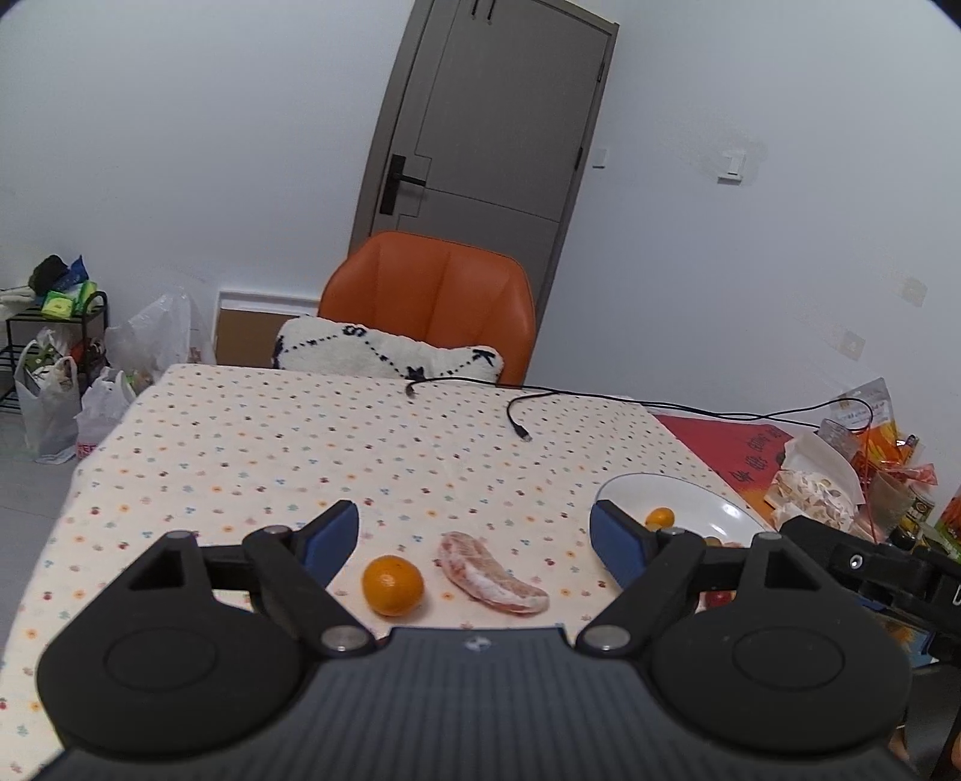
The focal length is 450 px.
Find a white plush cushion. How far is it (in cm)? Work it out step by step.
Position in the image: (322, 345)
Endpoints: (276, 340), (502, 367)
Apparent size = √((502 - 276)² + (367 - 340)²) = 228 px
Real size ≈ 46.8 cm
Depth = focal length × real size / apparent size = 450 × 46.8 / 228 = 92.4 cm
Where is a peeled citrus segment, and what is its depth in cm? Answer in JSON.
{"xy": [468, 562], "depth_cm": 28.4}
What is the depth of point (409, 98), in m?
1.37
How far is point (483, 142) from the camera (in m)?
1.54
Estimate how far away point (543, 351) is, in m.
1.93
